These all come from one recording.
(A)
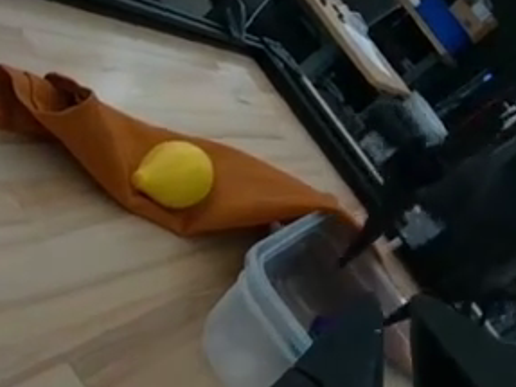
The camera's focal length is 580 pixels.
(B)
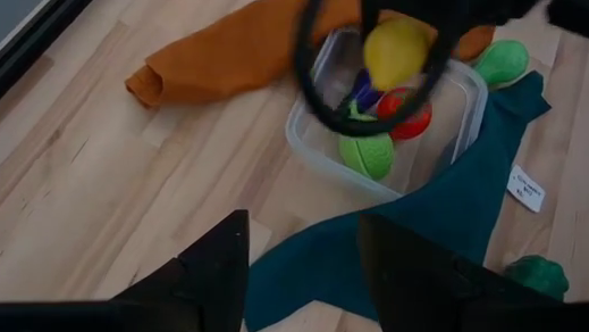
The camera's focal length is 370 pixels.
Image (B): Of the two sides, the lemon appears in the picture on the right.
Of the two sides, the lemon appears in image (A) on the left.
